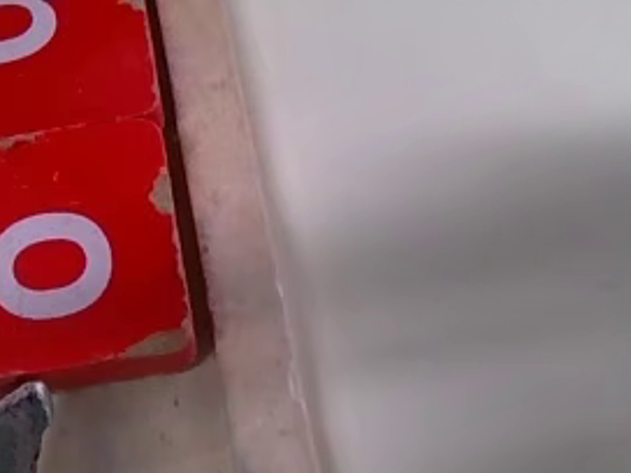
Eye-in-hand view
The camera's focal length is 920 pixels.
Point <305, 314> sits 115 mm from the camera.
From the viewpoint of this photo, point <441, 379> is 112 mm away.
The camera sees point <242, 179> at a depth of 120 mm.
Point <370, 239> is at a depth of 120 mm.
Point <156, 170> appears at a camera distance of 111 mm.
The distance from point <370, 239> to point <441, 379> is 21 mm.
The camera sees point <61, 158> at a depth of 112 mm.
